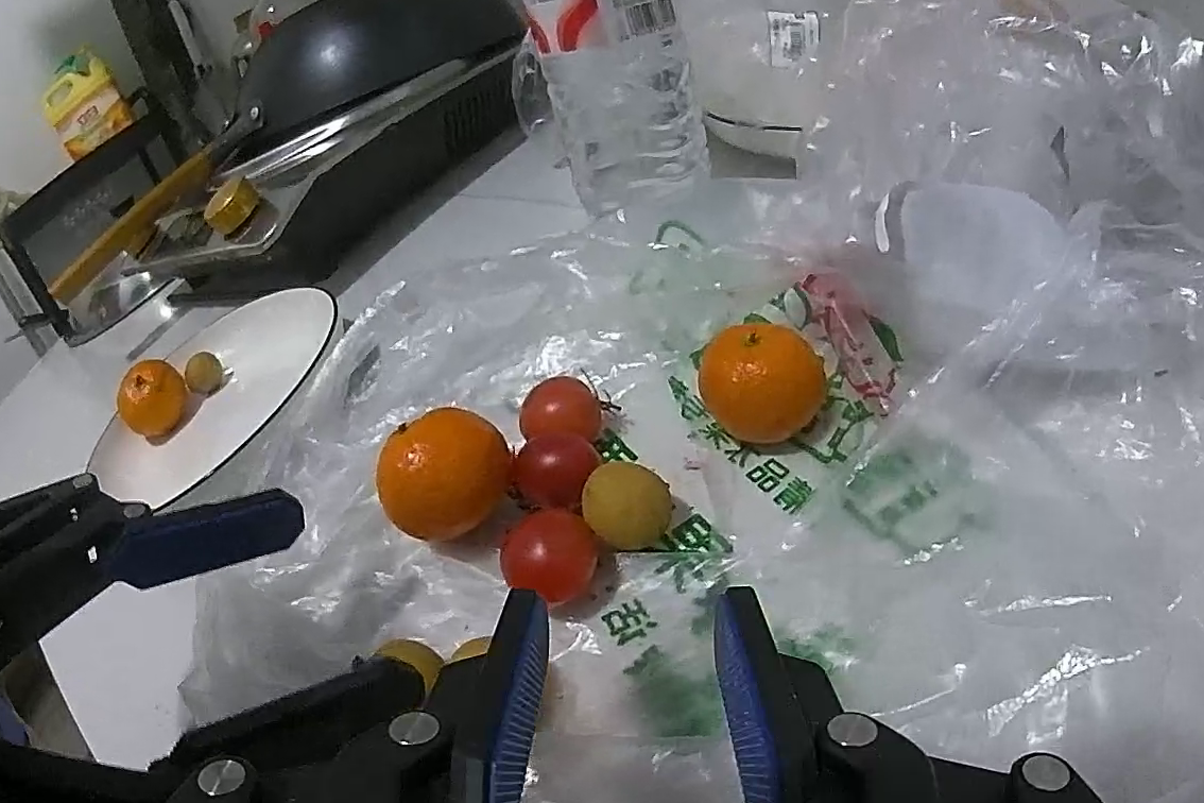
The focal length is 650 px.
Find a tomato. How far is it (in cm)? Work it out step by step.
Position in the image: (549, 552)
Edge pixels: (507, 532), (595, 576)
Apparent size = √((595 - 507)² + (576 - 532)²) = 98 px
Actual size ≈ 2.8 cm
Depth = focal length × actual size / apparent size = 650 × 2.8 / 98 = 18.6 cm
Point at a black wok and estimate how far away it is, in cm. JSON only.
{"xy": [384, 37], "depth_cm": 44.3}
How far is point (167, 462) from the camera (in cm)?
29.5
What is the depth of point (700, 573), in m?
0.18
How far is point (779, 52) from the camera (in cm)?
31.5
